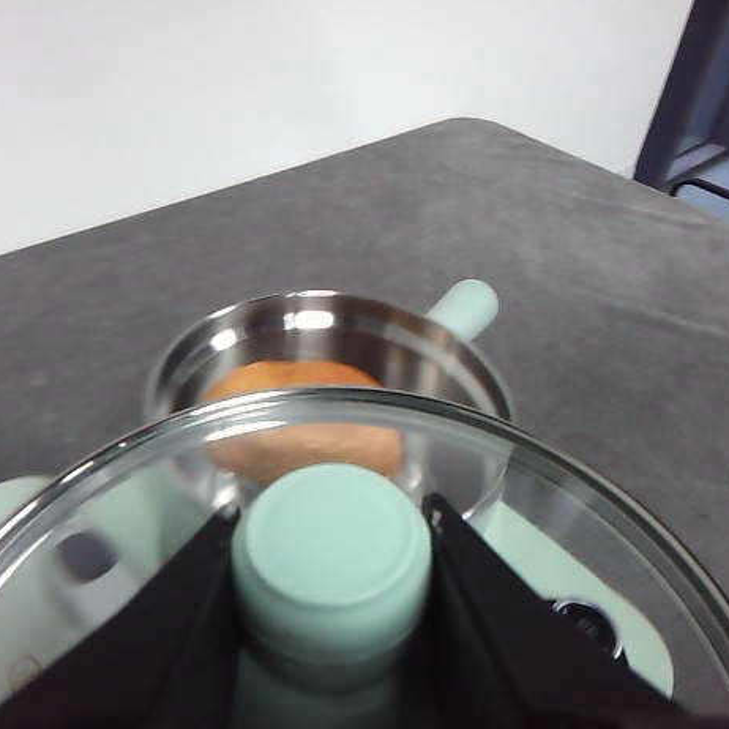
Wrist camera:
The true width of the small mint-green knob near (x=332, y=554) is 2.5 centimeters.
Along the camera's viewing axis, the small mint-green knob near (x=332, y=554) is 9.3 centimeters out.
